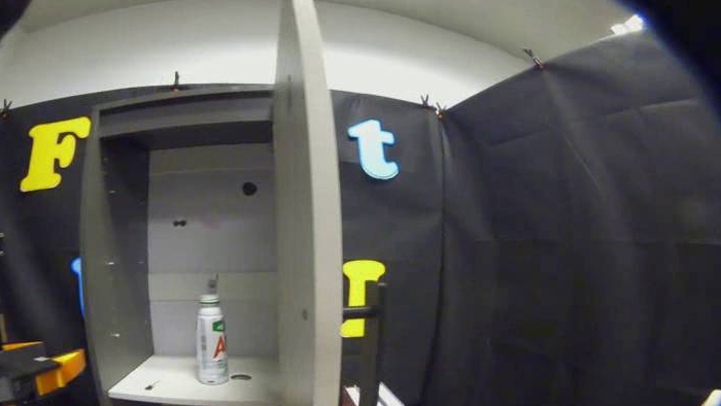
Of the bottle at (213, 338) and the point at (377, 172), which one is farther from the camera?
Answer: The point at (377, 172) is further.
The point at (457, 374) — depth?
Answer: Its depth is about 1.2 meters.
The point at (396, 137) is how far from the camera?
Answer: I'd say 1.6 meters.
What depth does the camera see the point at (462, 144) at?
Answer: The camera is 1.5 meters from the point at (462, 144).
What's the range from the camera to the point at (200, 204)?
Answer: Maybe 0.8 meters.
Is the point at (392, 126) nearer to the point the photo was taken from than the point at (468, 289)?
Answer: No
